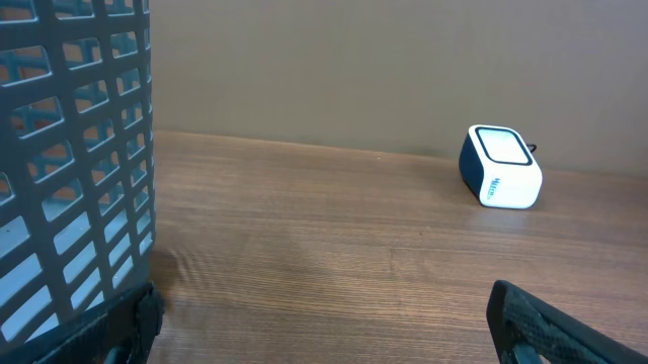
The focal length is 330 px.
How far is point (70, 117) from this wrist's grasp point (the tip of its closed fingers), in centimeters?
16.1

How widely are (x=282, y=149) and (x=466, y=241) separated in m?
0.345

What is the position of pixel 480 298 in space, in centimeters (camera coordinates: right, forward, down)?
(16.0, 33.4, 11.9)

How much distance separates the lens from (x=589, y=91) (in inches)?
22.92

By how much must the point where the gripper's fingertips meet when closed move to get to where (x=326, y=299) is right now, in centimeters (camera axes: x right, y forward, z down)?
(0.3, 22.1, 7.9)

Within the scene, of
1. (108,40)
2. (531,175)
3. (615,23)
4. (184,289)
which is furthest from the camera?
(615,23)

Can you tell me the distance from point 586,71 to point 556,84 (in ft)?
0.165

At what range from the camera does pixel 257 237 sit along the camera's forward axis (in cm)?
38.5

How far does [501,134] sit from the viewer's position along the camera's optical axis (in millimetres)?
528

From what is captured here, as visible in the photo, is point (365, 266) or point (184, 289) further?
point (365, 266)

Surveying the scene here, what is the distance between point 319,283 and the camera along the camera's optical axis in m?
0.332

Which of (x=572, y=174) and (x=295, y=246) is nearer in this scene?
(x=295, y=246)

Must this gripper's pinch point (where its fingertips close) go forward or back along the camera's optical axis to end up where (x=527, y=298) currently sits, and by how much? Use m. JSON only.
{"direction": "back", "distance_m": 0.018}

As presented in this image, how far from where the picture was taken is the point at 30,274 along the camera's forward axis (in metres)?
0.161

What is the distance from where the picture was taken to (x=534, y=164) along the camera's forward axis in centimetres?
48.8

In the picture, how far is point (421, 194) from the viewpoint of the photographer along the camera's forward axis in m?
0.509

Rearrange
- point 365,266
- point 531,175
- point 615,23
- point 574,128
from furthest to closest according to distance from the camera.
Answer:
point 574,128 > point 615,23 > point 531,175 > point 365,266

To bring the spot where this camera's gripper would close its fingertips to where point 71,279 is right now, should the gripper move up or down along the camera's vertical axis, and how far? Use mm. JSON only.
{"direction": "down", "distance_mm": 24}

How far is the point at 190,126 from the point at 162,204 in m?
0.258

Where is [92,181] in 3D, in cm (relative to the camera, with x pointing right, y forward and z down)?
(-13.7, 19.3, -0.1)

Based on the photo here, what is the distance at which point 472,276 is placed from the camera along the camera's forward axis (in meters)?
0.361

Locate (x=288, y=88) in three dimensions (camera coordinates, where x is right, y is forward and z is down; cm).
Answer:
(-6.6, 59.8, -17.2)

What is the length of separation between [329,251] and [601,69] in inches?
22.88

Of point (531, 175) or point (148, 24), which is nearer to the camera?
point (148, 24)

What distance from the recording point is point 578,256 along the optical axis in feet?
1.347

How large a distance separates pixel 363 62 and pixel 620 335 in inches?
19.35

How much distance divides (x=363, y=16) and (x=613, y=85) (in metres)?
0.460
